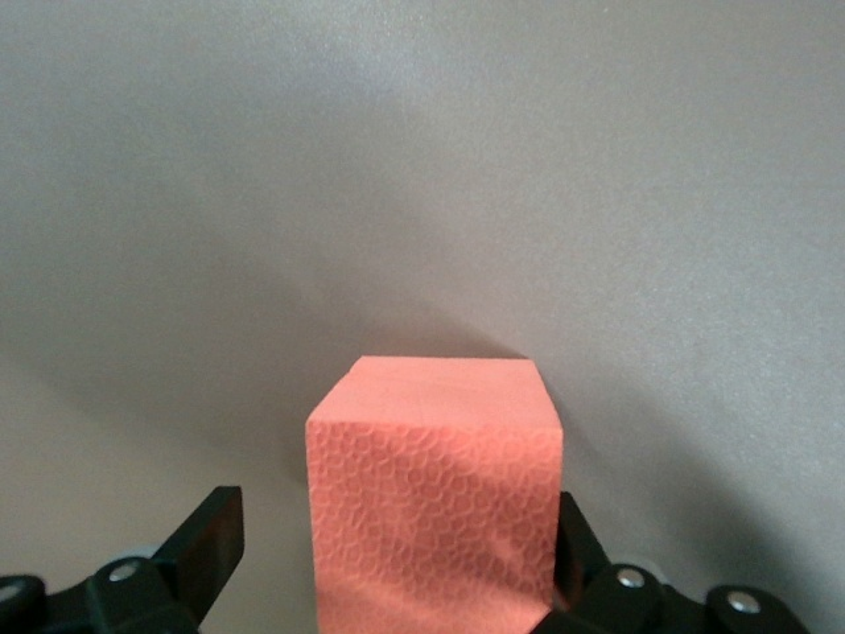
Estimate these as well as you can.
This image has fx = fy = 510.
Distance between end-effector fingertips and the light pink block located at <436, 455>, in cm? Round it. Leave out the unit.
6

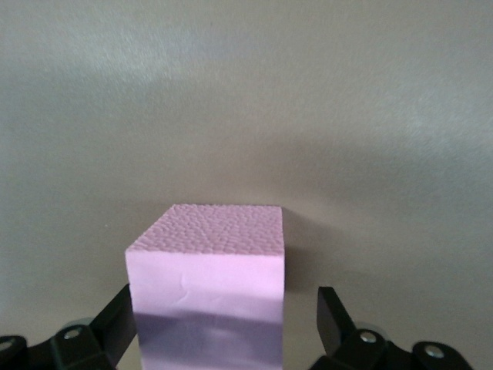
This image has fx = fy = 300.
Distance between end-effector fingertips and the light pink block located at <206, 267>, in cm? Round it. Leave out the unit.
7

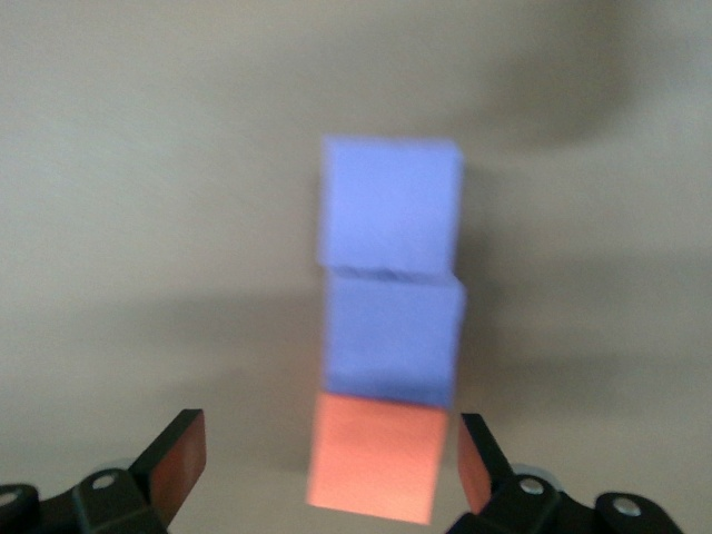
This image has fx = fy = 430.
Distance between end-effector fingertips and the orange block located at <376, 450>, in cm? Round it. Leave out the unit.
6

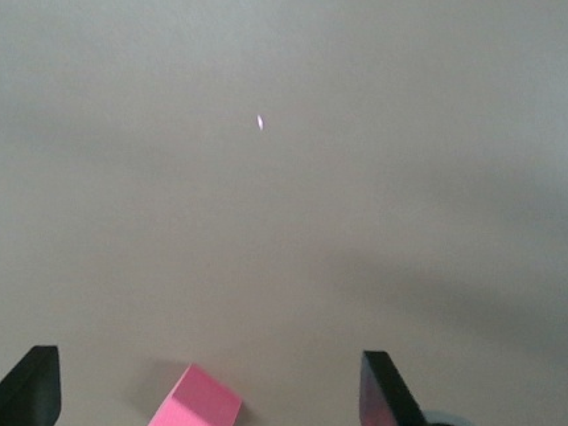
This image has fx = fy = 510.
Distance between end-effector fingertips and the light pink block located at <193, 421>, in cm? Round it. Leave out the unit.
31

